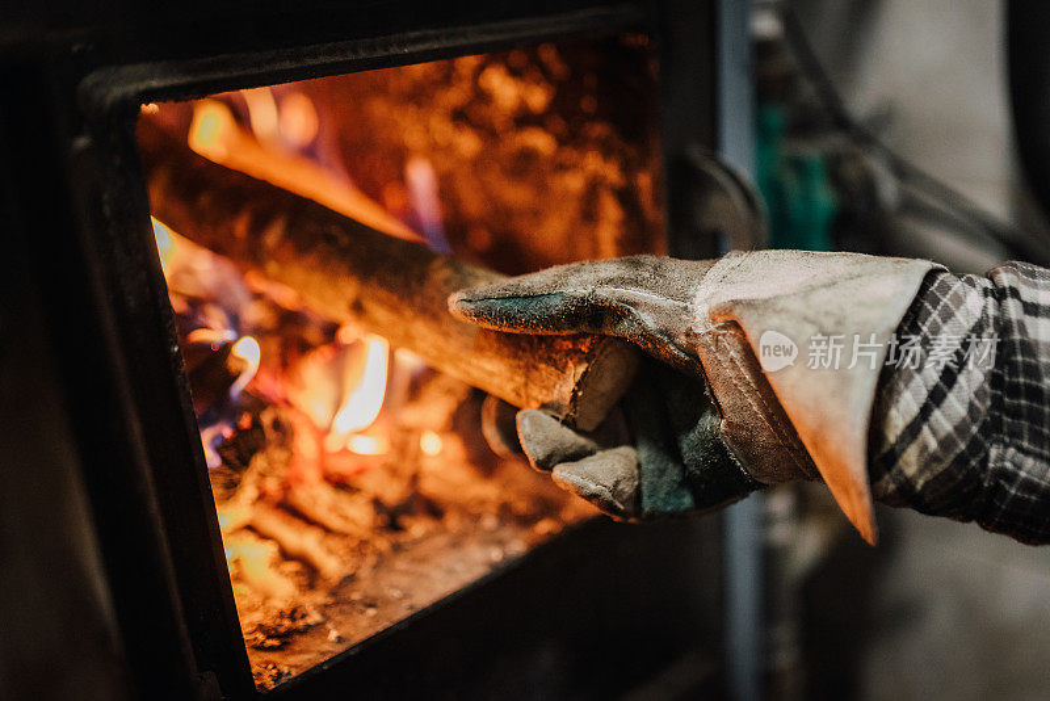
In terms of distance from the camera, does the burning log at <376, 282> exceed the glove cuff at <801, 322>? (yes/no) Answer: yes
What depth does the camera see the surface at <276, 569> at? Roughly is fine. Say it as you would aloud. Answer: seventy-five centimetres
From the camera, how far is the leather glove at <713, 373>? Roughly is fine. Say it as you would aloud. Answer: fifty-eight centimetres
